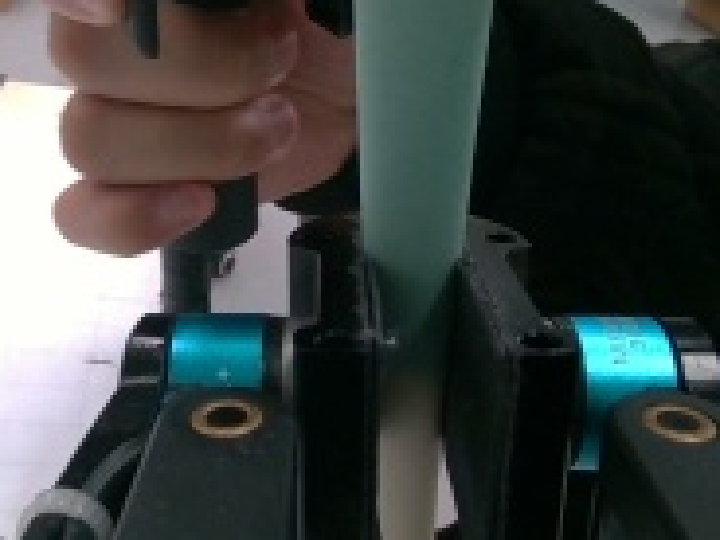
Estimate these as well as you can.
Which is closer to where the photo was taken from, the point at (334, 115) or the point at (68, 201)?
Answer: The point at (68, 201)
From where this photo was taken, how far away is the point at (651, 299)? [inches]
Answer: 12.5 inches
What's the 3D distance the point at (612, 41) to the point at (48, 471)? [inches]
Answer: 9.1 inches
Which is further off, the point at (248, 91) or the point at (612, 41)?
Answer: The point at (612, 41)
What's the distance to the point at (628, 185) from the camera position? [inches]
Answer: 11.6 inches
